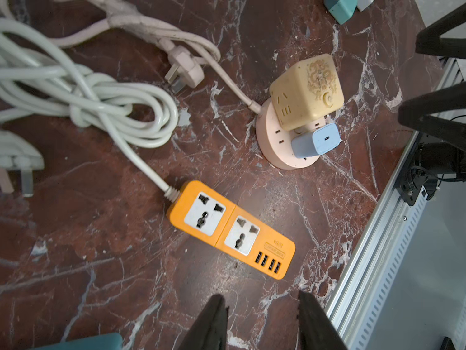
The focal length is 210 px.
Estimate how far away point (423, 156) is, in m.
0.44
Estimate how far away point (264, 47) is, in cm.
28.9
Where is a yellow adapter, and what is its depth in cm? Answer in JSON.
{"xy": [202, 212], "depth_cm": 22.0}
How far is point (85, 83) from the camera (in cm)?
16.3
